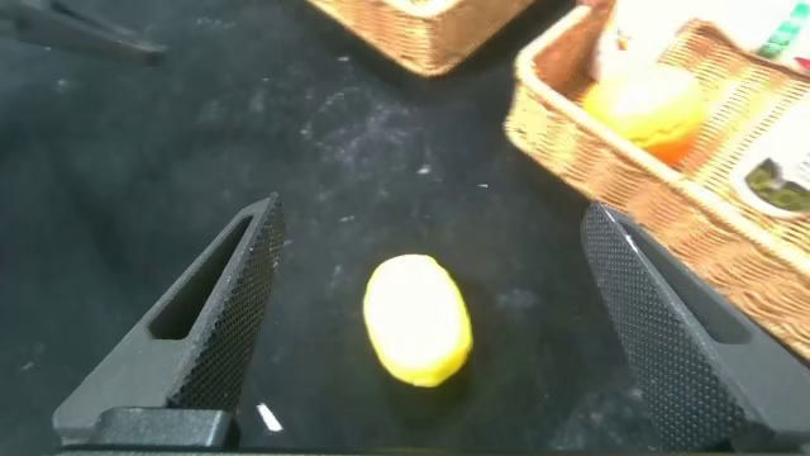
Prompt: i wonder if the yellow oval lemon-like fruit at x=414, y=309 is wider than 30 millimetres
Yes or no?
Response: Yes

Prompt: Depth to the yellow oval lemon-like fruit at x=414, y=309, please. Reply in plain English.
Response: Its depth is about 244 millimetres.

